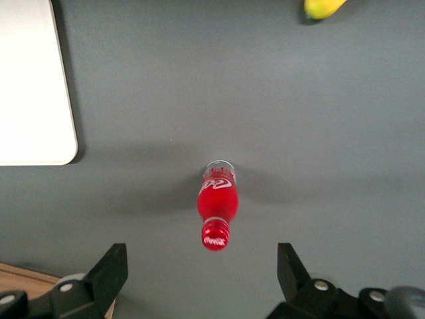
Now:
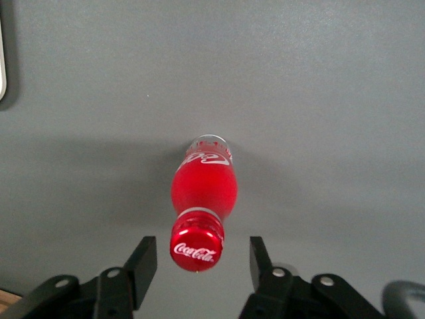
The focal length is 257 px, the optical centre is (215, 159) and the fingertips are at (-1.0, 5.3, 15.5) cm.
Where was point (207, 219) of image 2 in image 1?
[219, 223]
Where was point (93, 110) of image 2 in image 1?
[136, 154]
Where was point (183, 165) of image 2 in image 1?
[202, 190]
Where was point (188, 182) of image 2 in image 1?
[206, 202]
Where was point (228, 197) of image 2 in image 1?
[232, 207]
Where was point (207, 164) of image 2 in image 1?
[217, 189]
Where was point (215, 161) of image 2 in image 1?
[222, 185]
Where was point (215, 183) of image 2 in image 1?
[223, 200]
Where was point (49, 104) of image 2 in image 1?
[106, 155]
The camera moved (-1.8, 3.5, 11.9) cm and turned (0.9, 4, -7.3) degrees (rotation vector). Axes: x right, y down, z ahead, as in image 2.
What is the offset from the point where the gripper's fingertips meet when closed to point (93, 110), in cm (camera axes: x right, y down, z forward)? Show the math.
In image 1: (136, 154)
Lens distortion: small
Corrected for the turn = (136, 154) rotated by (-0.9, -4, 7.3) degrees = (117, 147)
Disparity in y = 147 - 110 = 37 px
Pixels from centre = 147 - 159 = -12 px
Depth = (focal length * move down - pixels from centre * move ahead) / disparity = (257 * 3.5 - (-12) * 11.9) / 37 = (899.5 - (-142.8)) / 37 = 1042.3 / 37 = 28.2 cm
Right of the camera = (x - centre x) * depth / focal length = (93 - 215) * 28.2 / 257 = -13.4 cm
Down from the camera = (y - centre y) * depth / focal length = (110 - 159) * 28.2 / 257 = -5.4 cm
Offset = (right, down, depth) - fingertips = (-13.4, -5.4, 28.2) - (-1.0, 5.3, 15.5) = (-12.4, -10.7, 12.7) cm
Between the fingers? no
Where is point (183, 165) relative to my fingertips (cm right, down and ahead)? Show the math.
In image 1: (202, 190)
Lens distortion: small
Corrected for the turn = (202, 190) rotated by (-0.9, -4, 7.3) degrees = (180, 191)
Disparity in y = 191 - 165 = 26 px
Pixels from centre = 191 - 159 = 32 px
Depth = (focal length * move down - pixels from centre * move ahead) / disparity = (257 * 3.5 - 32 * 11.9) / 26 = (899.5 - 380.8) / 26 = 518.7 / 26 = 20.0 cm
Right of the camera = (x - centre x) * depth / focal length = (183 - 215) * 20.0 / 257 = -2.5 cm
Down from the camera = (y - centre y) * depth / focal length = (165 - 159) * 20.0 / 257 = 0.5 cm
Offset = (right, down, depth) - fingertips = (-2.5, 0.5, 20.0) - (-1.0, 5.3, 15.5) = (-1.5, -4.8, 4.5) cm
Between the fingers? no
